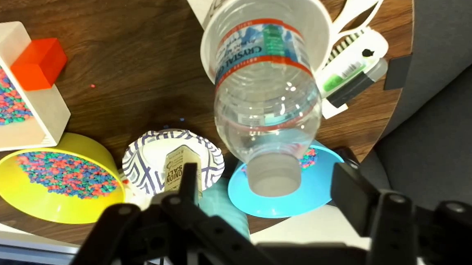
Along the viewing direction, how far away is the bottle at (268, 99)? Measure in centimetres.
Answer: 15.9cm
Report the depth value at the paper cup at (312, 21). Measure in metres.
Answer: 0.192m
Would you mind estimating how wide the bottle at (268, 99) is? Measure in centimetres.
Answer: 5.9cm
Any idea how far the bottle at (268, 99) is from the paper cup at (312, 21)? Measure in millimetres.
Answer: 71mm
